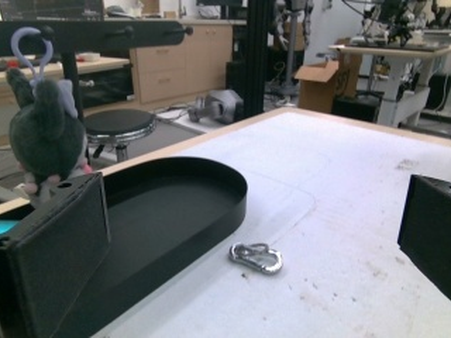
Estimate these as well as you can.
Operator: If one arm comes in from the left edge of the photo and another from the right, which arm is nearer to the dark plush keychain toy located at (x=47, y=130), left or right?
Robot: left
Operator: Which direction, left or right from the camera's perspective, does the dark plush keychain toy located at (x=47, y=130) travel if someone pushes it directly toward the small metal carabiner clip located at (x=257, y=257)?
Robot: right
